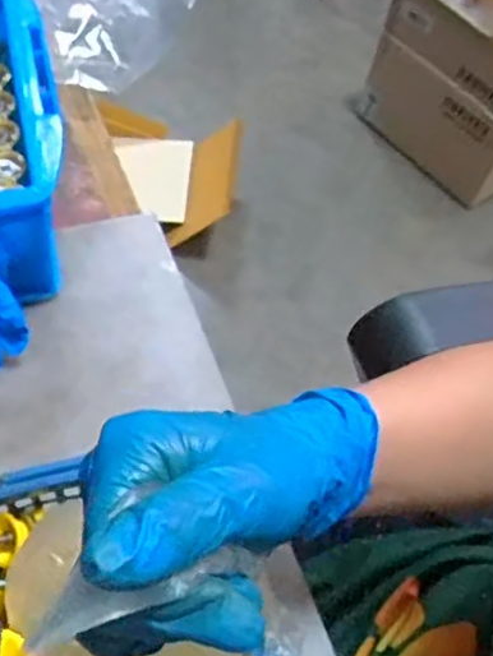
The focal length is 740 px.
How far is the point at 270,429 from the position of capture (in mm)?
261

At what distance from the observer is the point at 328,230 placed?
1322 millimetres

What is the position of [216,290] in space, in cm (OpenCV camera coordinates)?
(-5.1, -6.3, 123.5)

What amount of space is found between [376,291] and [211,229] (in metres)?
0.298

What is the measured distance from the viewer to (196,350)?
517mm

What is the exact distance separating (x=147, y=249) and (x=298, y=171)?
2.768 feet

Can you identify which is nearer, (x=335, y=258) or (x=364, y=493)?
(x=364, y=493)

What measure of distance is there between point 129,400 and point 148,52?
35.4 cm

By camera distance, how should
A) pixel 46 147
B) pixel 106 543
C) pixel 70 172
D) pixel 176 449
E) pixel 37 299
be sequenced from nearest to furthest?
pixel 106 543 < pixel 176 449 < pixel 46 147 < pixel 37 299 < pixel 70 172

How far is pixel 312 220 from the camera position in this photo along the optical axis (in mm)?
1329

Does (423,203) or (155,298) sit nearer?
(155,298)

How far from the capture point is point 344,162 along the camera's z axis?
4.505 ft

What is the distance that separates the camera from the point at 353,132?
141.8 centimetres

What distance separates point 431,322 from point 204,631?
0.407 meters

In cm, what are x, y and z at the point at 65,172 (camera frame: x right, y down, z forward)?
(-14.2, -12.2, 57.2)

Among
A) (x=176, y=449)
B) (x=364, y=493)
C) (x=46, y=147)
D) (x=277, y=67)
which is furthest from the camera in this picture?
(x=277, y=67)

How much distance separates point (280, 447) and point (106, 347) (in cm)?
28.1

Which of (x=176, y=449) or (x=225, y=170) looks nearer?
(x=176, y=449)

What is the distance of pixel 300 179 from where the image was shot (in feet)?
4.423

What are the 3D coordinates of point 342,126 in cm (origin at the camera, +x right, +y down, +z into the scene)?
(17.8, -37.7, 141.7)

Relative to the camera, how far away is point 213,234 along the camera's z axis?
127.9 cm

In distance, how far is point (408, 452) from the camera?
1.088ft

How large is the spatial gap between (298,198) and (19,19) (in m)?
0.868
